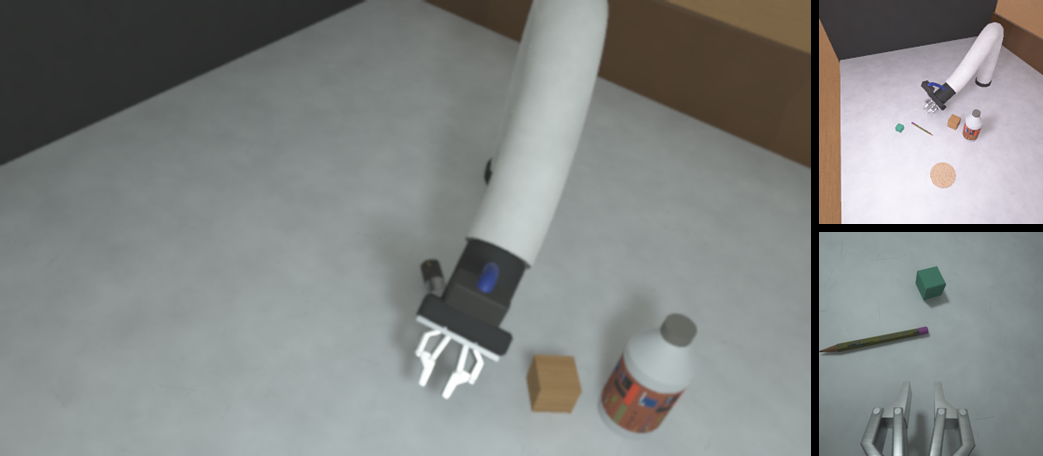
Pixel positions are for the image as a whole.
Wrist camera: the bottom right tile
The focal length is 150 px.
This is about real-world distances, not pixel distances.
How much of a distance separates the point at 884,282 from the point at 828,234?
10.3cm

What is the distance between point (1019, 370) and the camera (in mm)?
210

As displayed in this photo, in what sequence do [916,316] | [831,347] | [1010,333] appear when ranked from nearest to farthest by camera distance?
[831,347] < [916,316] < [1010,333]

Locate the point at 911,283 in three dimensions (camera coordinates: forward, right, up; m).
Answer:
(0.214, -0.027, 0.084)

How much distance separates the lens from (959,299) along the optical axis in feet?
0.73

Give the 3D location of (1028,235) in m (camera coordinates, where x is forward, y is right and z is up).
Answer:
(0.289, 0.184, 0.205)

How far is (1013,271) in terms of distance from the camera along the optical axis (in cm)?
25.7

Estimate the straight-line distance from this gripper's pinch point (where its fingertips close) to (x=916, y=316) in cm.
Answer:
10.1

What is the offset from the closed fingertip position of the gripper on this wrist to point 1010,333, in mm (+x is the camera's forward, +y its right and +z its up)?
(86, 122, 54)

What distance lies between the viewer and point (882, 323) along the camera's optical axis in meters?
0.19

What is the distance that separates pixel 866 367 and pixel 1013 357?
0.19 meters

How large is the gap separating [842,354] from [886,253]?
0.15 metres

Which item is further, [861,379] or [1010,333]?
[1010,333]

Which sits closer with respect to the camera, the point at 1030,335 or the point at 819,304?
the point at 819,304

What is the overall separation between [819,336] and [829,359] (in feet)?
0.10

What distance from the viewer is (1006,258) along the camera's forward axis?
10.31 inches

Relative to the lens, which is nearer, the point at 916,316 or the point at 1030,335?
the point at 916,316

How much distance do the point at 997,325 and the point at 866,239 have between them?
0.738ft

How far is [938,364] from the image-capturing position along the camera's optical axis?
191 mm

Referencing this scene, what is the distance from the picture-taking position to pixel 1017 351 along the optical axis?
0.22m

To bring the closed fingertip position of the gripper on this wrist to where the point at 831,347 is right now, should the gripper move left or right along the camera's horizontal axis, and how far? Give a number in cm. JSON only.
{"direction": "left", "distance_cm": 10.0}

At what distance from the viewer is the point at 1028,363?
8.51 inches

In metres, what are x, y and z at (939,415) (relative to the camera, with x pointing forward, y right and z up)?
(0.106, 0.006, -0.049)

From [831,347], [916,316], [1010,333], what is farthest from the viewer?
[1010,333]

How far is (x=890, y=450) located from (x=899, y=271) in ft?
0.72

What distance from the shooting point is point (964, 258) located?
0.24 m
